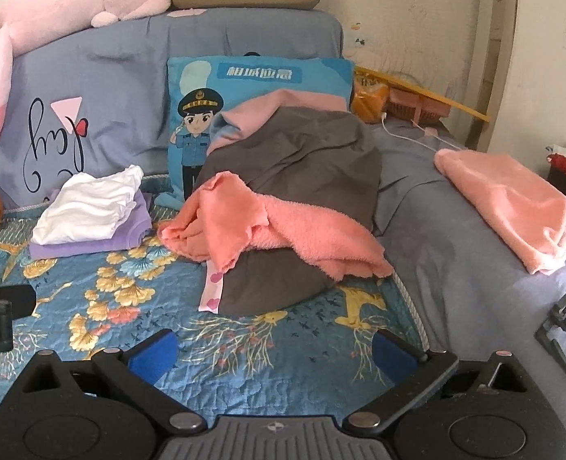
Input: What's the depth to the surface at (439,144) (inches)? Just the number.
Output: 23.3
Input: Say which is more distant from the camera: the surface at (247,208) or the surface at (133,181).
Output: surface at (133,181)
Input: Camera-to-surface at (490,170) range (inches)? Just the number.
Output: 17.4
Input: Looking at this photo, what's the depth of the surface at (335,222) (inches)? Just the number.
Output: 17.6
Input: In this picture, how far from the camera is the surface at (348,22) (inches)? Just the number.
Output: 30.4
